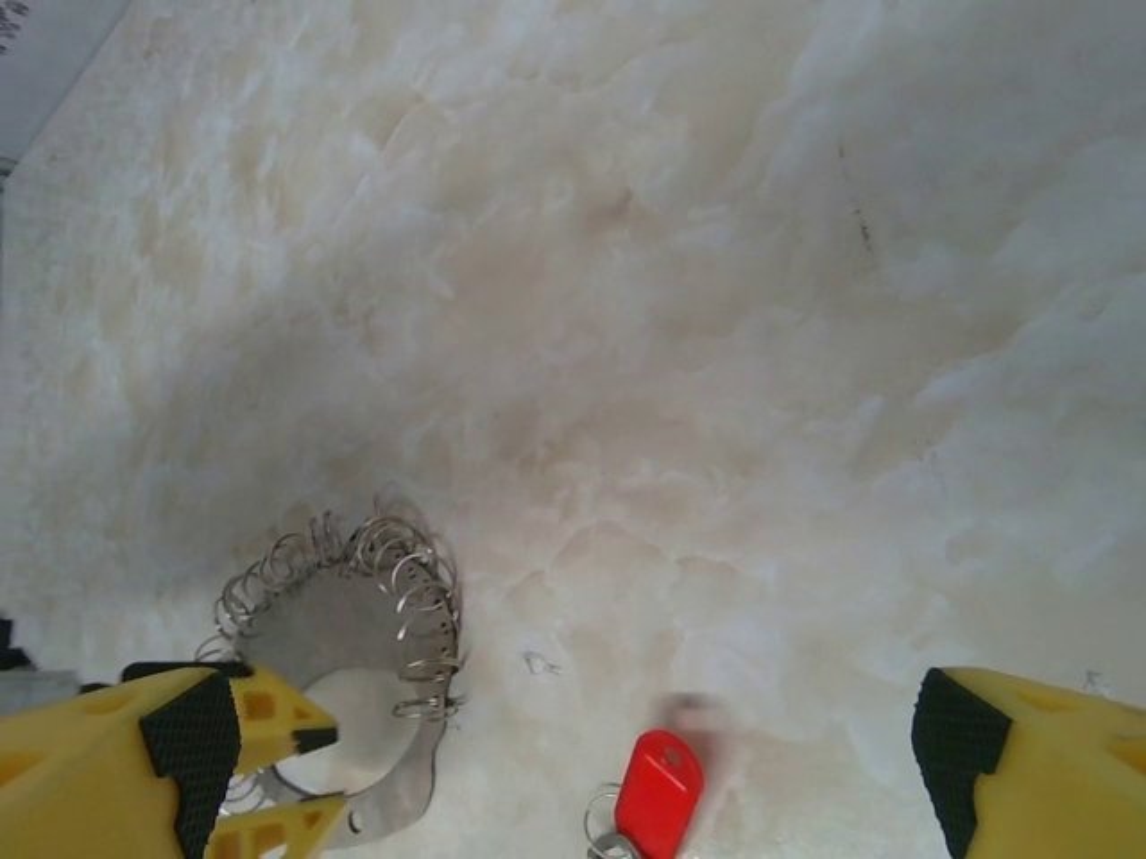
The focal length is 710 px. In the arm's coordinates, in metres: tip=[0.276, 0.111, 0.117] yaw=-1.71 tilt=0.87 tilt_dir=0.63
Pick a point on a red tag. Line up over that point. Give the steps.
Red tag: pixel (663, 786)
Where the gripper would land: (846, 619)
Error right in the image ~ -0.049 m
Error up in the image ~ -0.047 m
Image right, in the arm's axes = (cos(yaw), sin(yaw)) = (cos(-1.71), sin(-1.71)) = (-0.139, -0.990)
Image up, in the arm's axes = (-sin(yaw), cos(yaw)) = (0.990, -0.139)
Move = error right * image right + error up * image up = -0.049 * (-0.139, -0.990) + (-0.047) * (0.990, -0.139) = (-0.040, 0.055) m
Target = tip + move = (0.276, 0.111) + (-0.040, 0.055) = (0.236, 0.166) m
Length of the move = sqrt((-0.040)**2 + 0.055**2) = 0.068 m
Lined up to begin with (within 0.02 m)? 0.068 >= 0.02, so no
